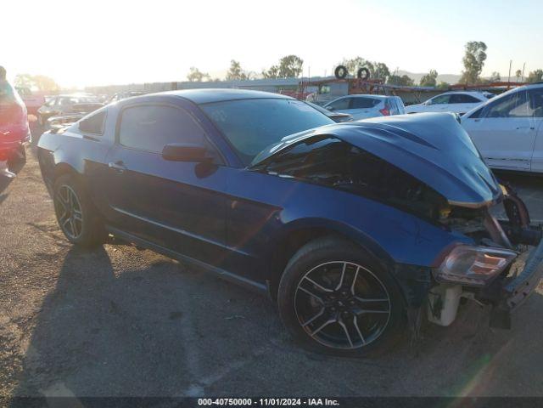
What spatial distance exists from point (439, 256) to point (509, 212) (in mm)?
1066

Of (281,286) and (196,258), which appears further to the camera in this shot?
(196,258)

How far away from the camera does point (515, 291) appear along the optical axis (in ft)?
7.13

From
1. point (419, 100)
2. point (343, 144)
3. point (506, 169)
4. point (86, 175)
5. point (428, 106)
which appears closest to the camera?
point (343, 144)

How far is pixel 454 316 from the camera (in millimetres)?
2279

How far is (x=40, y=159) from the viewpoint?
15.9 feet

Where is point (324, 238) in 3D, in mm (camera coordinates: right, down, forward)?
(314, 203, 2484)

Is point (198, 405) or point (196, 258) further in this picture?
point (196, 258)

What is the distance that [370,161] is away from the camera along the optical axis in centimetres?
255

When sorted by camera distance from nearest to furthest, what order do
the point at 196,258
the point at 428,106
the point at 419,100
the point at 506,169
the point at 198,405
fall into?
the point at 198,405
the point at 196,258
the point at 506,169
the point at 428,106
the point at 419,100

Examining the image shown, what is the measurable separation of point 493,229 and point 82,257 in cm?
366

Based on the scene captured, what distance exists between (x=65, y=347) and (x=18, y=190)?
511 cm

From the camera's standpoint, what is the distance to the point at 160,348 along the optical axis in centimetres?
267

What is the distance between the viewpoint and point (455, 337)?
268 centimetres

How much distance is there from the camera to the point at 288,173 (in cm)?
267

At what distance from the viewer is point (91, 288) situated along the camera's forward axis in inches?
139

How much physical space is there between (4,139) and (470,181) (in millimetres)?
8185

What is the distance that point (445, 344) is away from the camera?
2621 millimetres

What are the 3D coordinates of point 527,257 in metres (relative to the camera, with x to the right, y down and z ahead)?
(1.57, 0.33, 2.57)

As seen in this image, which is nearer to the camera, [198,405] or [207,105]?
[198,405]

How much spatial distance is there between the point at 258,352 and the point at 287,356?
19 centimetres

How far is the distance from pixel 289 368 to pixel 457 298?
1.02 meters

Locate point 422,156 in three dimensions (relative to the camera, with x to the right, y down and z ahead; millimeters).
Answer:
(880, -274, 2438)
